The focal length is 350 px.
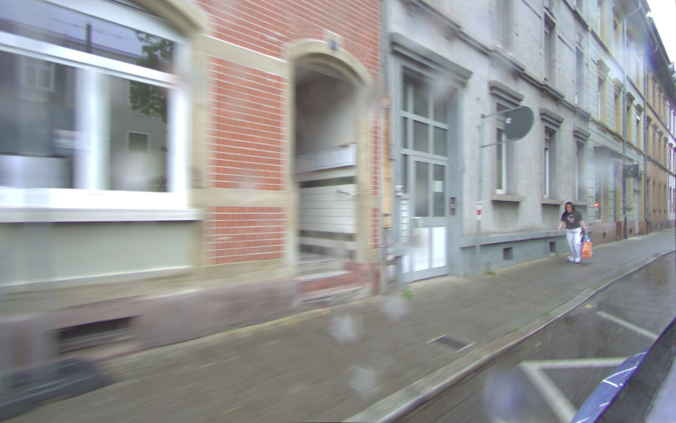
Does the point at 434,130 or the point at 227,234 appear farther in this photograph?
the point at 434,130

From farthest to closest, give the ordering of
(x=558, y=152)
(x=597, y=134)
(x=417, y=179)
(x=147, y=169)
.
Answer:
(x=597, y=134)
(x=558, y=152)
(x=417, y=179)
(x=147, y=169)

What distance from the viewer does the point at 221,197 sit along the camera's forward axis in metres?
3.75

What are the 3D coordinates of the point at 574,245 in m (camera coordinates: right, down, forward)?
(6.60, 1.00, 9.58)

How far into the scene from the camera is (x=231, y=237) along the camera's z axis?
12.5 ft

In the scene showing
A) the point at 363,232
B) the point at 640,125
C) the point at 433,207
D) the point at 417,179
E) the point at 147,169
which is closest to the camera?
the point at 147,169

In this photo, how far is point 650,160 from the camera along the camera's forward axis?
21.8 m

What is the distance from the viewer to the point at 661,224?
24.2 m

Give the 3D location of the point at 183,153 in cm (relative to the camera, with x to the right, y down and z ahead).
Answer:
(-160, -56, 375)

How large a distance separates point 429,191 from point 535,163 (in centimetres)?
457

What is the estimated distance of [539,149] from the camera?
9755 millimetres

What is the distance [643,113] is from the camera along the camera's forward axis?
2007cm

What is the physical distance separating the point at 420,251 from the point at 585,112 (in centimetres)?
1041

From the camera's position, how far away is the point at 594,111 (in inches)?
531

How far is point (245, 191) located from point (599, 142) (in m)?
15.0

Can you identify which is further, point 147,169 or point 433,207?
point 433,207

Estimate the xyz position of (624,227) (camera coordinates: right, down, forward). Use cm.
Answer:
(1378, 91, 1656)

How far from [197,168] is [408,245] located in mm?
3471

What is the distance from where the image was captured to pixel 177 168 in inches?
145

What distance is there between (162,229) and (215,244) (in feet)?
1.74

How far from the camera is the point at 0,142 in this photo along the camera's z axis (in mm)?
6098

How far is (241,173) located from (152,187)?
0.90 metres

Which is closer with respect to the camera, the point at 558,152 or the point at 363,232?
the point at 363,232
